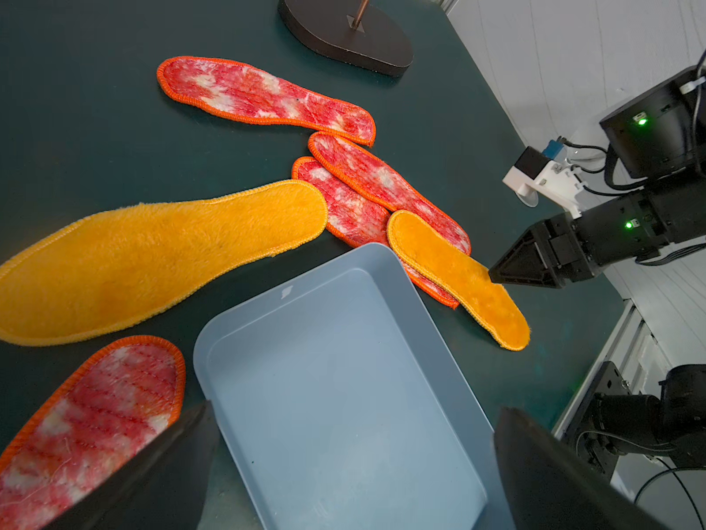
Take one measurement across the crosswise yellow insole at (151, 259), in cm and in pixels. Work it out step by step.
Actual size ≈ 7.7 cm
Edge pixels: (130, 206), (170, 307)
Size in pixels = √((170 - 130)² + (307 - 206)²) = 109 px
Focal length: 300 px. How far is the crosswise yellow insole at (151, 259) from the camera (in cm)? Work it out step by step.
Distance = focal length · actual size / size in pixels = 300 · 7.7 / 109 = 21.2 cm
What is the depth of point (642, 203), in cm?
25.6
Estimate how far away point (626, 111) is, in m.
0.231
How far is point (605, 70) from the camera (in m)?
0.522
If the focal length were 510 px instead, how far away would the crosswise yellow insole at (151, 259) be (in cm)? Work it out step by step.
Distance = focal length · actual size / size in pixels = 510 · 7.7 / 109 = 36.0 cm
